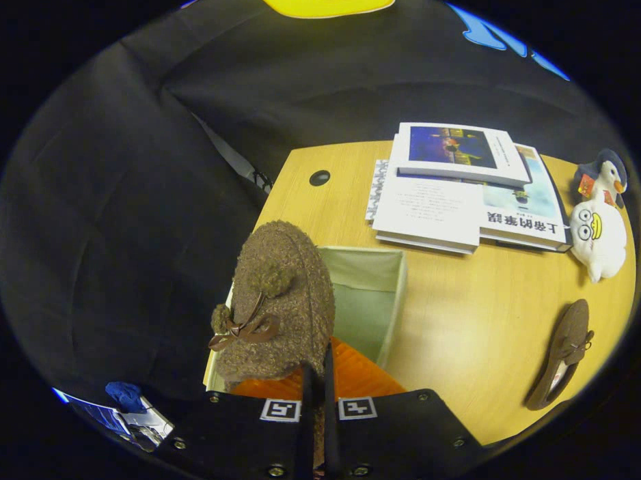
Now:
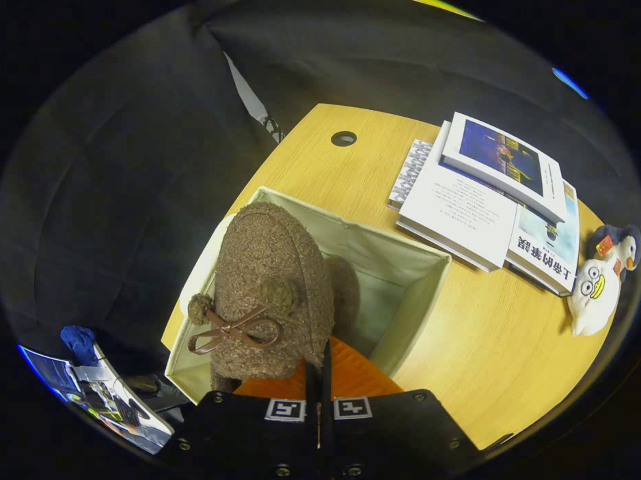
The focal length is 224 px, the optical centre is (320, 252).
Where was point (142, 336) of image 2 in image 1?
[186, 387]
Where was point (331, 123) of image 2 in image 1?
[306, 165]
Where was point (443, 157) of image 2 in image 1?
[398, 169]
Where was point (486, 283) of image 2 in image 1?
[477, 264]
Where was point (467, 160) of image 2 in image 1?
[419, 164]
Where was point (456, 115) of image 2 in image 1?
[401, 125]
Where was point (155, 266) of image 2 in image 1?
[186, 324]
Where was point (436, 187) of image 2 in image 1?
[399, 196]
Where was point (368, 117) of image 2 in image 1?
[335, 151]
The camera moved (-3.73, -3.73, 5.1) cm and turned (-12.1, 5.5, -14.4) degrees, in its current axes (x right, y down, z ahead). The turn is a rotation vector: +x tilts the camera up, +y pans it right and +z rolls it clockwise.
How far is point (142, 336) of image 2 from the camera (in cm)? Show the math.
Same point in image 1: (186, 387)
Lens distortion: too large to triangulate
Depth by eye ≈ 69.5 cm
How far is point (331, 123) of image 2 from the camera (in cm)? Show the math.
Same point in image 1: (306, 165)
Lens distortion: too large to triangulate
Depth by eye ≈ 47.1 cm
